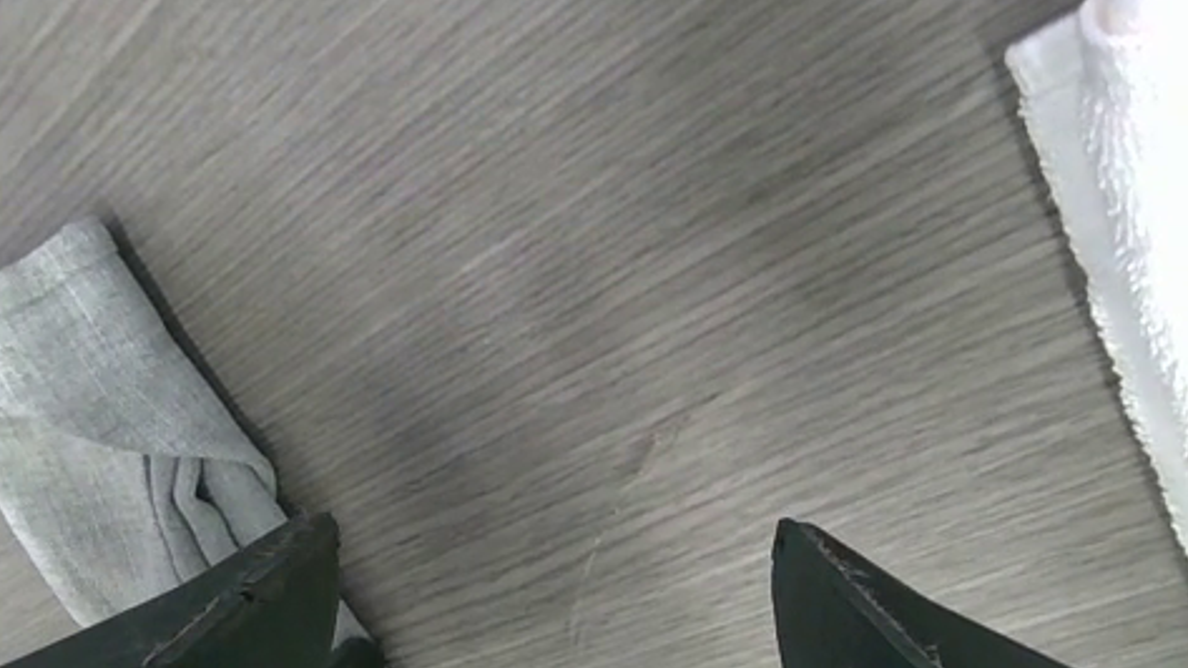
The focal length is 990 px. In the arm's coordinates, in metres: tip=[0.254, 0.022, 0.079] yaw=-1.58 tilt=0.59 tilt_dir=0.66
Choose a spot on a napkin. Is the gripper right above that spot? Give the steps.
Napkin: at (76, 415)
Where the gripper would land: (681, 390)
Gap right in the image ≈ -0.143 m
Gap up in the image ≈ -0.019 m
Image right, in the arm's axes = (cos(yaw), sin(yaw)) = (cos(-1.58), sin(-1.58)) = (-0.009, -1.000)
Image up, in the arm's axes = (-sin(yaw), cos(yaw)) = (1.000, -0.009)
Move = gap right * image right + gap up * image up = -0.143 * (-0.009, -1.000) + (-0.019) * (1.000, -0.009) = (-0.018, 0.143) m
Target = tip + move = (0.254, 0.022) + (-0.018, 0.143) = (0.236, 0.165) m
Distance to move = sqrt((-0.018)^2 + 0.143^2) = 0.144 m
Lined up (within 0.02 m)? 0.144 >= 0.02, so no
